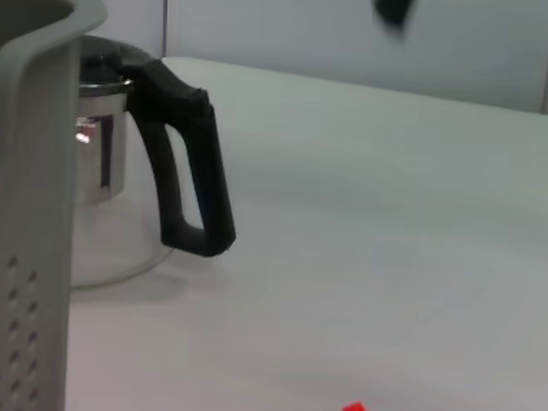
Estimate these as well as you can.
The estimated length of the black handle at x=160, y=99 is 11 centimetres.
